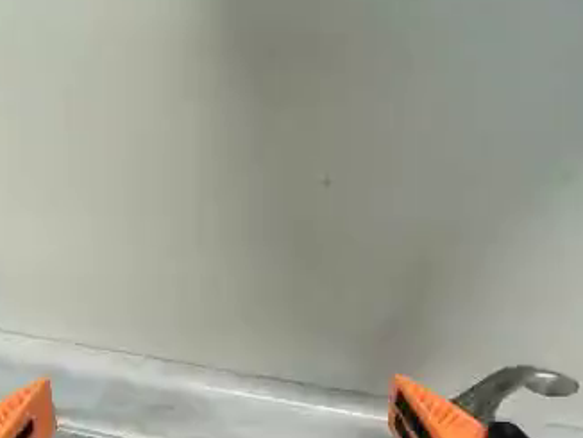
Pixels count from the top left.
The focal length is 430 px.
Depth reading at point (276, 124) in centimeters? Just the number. 28.6
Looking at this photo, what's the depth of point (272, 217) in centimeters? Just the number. 31.4
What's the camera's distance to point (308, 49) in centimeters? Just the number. 26.7
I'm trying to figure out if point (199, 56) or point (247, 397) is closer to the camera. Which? point (199, 56)
